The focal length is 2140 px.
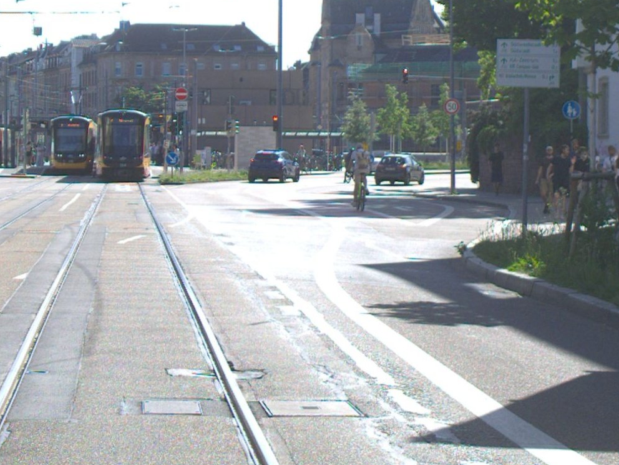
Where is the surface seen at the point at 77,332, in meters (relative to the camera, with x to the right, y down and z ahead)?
(-1.99, 0.85, 18.28)

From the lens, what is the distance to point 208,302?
2244 centimetres

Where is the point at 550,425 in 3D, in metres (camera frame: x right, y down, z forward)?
(1.42, 1.14, 12.78)

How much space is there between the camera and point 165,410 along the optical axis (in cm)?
1297

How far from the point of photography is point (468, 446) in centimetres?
1168

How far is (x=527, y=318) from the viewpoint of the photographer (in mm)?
21556

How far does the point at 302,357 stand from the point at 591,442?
463 cm

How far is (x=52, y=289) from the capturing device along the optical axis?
23.9 meters

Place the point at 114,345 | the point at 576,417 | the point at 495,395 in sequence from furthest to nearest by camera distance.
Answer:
the point at 114,345, the point at 495,395, the point at 576,417

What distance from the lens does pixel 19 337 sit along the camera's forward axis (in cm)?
1754

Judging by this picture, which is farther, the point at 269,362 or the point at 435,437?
the point at 269,362

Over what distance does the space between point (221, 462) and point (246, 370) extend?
474 cm

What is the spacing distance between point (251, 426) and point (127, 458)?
1.76m

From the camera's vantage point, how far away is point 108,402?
13374 mm

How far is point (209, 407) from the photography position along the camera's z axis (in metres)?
13.3

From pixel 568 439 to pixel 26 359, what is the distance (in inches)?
214

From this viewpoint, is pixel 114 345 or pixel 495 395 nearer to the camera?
pixel 495 395

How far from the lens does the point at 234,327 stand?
749 inches

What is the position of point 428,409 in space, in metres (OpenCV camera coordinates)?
(0.74, 1.09, 13.44)

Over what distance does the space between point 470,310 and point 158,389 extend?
8.58m

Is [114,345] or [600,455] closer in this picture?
[600,455]

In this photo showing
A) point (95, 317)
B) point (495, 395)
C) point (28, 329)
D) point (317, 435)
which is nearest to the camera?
point (317, 435)

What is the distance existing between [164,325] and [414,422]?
21.8ft
